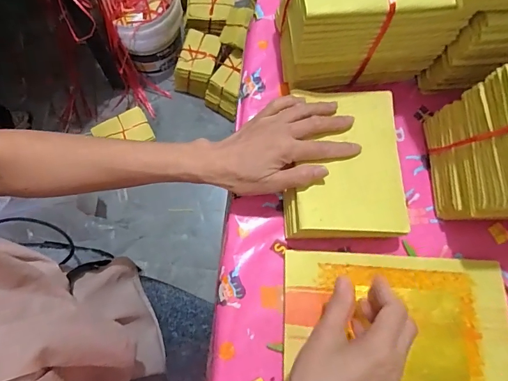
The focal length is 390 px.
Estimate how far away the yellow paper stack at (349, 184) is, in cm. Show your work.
Endpoints: (346, 92), (346, 238)
Real size: about 16.1 cm
Size in the image = 238 - 92 = 146 px
Depth = focal length * real size / size in the image = 390 * 16.1 / 146 = 43.0 cm
